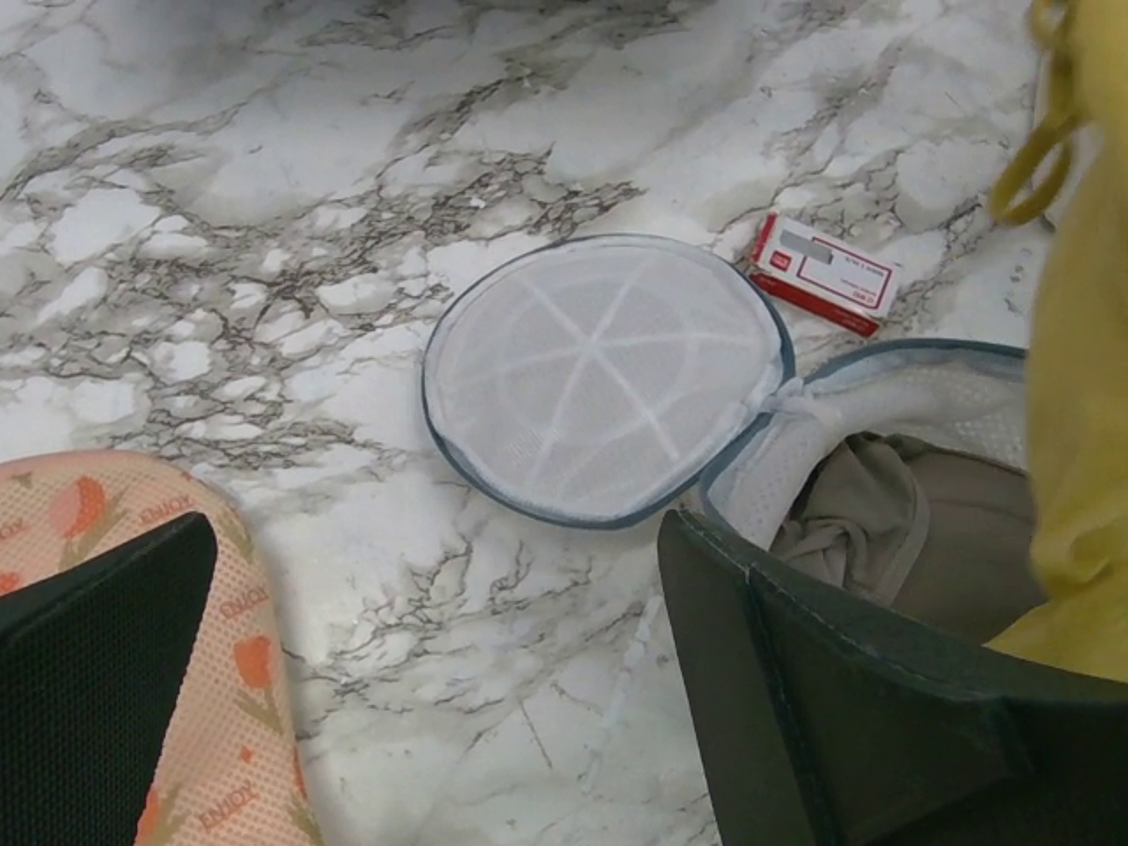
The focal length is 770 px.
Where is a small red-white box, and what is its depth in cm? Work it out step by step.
Position in the image: (809, 272)
Edges: (755, 245), (891, 305)
Size in pixels = √((891 - 755)² + (305 - 245)²) = 149 px
Actual size ≈ 7.2 cm
Distance = focal length · actual size / size in pixels = 770 · 7.2 / 149 = 37.2 cm
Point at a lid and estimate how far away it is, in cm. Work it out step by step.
Position in the image: (607, 356)
Edges: (478, 486), (710, 254)
Size in pixels = √((710 - 478)² + (486 - 254)²) = 328 px
Actual size ≈ 15.3 cm
Distance = focal length · actual size / size in pixels = 770 · 15.3 / 328 = 35.9 cm
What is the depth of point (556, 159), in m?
0.422
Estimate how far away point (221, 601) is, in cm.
30.8
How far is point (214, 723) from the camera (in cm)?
29.0
